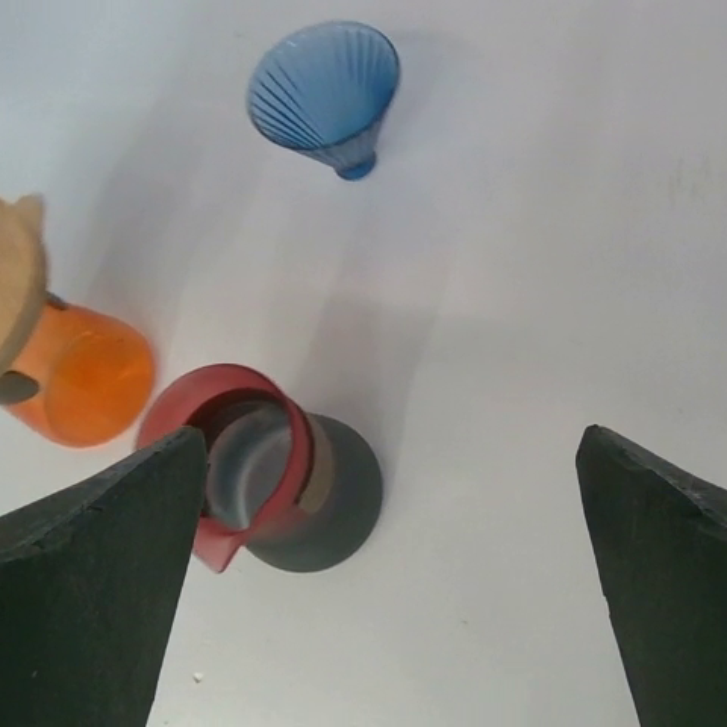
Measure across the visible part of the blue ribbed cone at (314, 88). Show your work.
Real size ≈ 8.5 cm
Edges: (255, 71), (385, 110)
Apparent size = √((385 - 255)² + (110 - 71)²) = 136 px
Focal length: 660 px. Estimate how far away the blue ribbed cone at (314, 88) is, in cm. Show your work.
Depth = focal length × real size / apparent size = 660 × 8.5 / 136 = 41.2 cm
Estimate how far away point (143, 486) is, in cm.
11.0
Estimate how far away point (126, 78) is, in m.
0.534
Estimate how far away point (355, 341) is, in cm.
41.6
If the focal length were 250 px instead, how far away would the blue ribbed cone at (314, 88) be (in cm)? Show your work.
Depth = focal length × real size / apparent size = 250 × 8.5 / 136 = 15.6 cm
